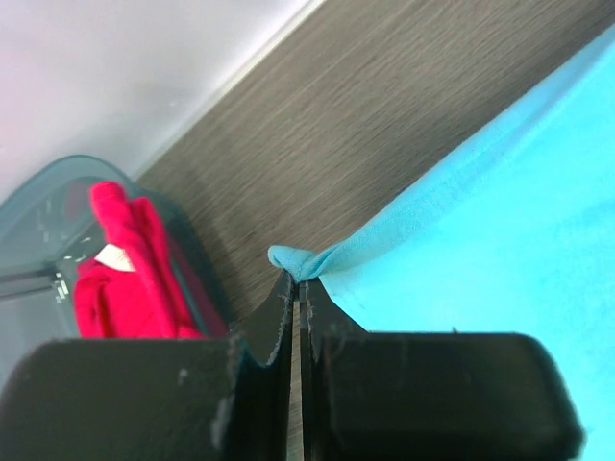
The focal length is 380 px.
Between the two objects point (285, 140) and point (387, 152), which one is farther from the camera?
point (285, 140)

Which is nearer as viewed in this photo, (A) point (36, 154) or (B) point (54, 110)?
(B) point (54, 110)

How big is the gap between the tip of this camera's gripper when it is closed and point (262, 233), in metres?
0.155

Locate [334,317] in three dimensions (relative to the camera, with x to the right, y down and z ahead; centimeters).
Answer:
(0.7, 2.2, 9.6)

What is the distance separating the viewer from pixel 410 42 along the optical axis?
24.4 cm

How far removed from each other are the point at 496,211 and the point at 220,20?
0.703ft

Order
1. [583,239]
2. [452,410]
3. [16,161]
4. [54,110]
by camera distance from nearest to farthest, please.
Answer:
[452,410] < [583,239] < [54,110] < [16,161]

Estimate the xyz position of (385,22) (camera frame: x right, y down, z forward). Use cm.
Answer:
(5.1, -14.0, 24.9)

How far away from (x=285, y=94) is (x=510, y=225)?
0.591ft

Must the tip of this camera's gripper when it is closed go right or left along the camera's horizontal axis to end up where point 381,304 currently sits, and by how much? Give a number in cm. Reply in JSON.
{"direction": "right", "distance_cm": 4.6}

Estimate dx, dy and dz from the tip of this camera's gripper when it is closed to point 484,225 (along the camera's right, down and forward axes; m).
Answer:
(0.098, -0.022, 0.051)

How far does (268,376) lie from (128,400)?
19 mm

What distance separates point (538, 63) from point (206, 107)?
9.44 inches

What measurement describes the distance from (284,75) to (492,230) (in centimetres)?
18.4

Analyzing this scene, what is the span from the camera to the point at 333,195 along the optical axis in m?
0.273

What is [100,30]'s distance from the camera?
0.699ft

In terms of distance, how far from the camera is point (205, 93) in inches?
12.23

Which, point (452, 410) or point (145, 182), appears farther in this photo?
point (145, 182)

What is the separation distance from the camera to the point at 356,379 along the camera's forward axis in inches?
1.27

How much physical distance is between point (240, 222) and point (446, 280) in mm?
167

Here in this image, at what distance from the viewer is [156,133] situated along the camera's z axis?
0.328 metres

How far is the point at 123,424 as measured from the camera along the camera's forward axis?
3.0 centimetres

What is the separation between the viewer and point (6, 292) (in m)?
0.393

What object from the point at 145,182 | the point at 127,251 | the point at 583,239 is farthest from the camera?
the point at 145,182

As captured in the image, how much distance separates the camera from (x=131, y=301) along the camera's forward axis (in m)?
0.317

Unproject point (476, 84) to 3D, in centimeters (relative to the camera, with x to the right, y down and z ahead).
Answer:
(10.3, -9.1, 23.0)

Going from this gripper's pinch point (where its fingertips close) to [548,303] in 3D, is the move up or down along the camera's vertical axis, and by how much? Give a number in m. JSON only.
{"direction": "down", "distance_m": 0.021}
